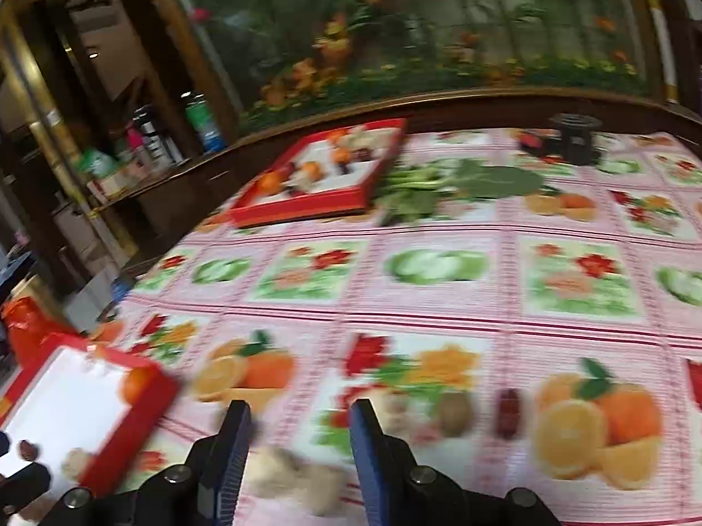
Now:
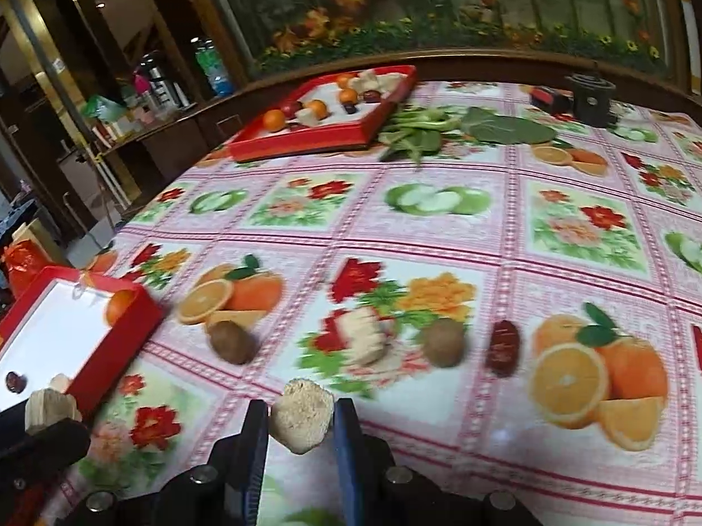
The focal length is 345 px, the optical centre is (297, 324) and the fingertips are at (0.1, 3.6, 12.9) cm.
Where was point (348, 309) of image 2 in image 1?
[361, 385]
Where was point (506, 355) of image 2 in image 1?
[511, 422]
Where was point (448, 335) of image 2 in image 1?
[459, 409]
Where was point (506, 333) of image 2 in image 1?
[510, 402]
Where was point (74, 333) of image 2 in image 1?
[87, 406]
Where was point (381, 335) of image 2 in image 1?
[395, 411]
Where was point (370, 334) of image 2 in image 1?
[388, 414]
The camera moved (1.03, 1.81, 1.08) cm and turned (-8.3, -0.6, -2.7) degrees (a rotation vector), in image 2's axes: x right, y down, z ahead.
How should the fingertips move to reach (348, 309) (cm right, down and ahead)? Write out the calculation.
In image 1: (361, 385)
Lens distortion: too large to triangulate
Depth by eye ≈ 20.0 cm
Right of the camera = (x − centre x) × depth ÷ focal length = (348 − 297) × 20.0 ÷ 345 = 3.0 cm
Down from the camera = (y − centre y) × depth ÷ focal length = (309 − 324) × 20.0 ÷ 345 = -0.9 cm
From the fingertips = (right, down, depth) − fingertips = (3.0, -0.9, 20.0) − (0.1, 3.6, 12.9) = (2.9, -4.5, 7.1) cm
If I closed now, would that point be between the fingertips? no
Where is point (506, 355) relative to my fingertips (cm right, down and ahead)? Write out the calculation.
In image 1: (511, 422)
Lens distortion: too large to triangulate
Depth by eye ≈ 13.3 cm
Right of the camera ≈ 9.3 cm
Down from the camera ≈ 1.4 cm
From the fingertips = (right, down, depth) − fingertips = (9.3, 1.4, 13.3) − (0.1, 3.6, 12.9) = (9.2, -2.2, 0.4) cm
If I closed now, would that point be between the fingertips? no
